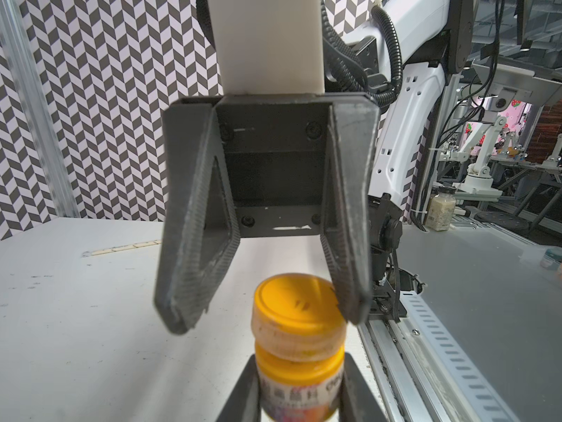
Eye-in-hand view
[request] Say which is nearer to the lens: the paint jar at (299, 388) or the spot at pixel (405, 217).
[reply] The paint jar at (299, 388)
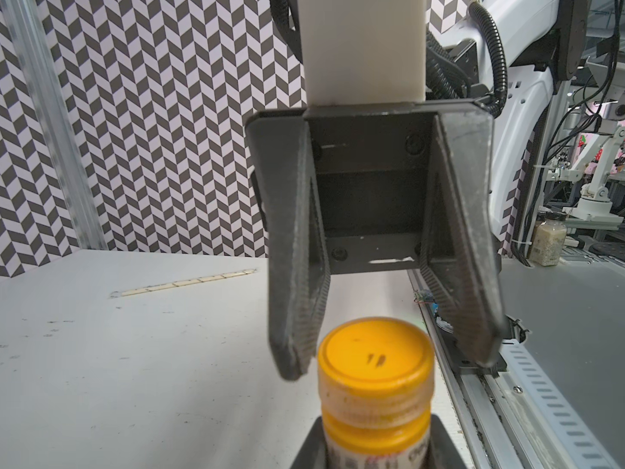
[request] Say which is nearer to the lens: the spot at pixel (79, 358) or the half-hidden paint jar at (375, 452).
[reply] The half-hidden paint jar at (375, 452)
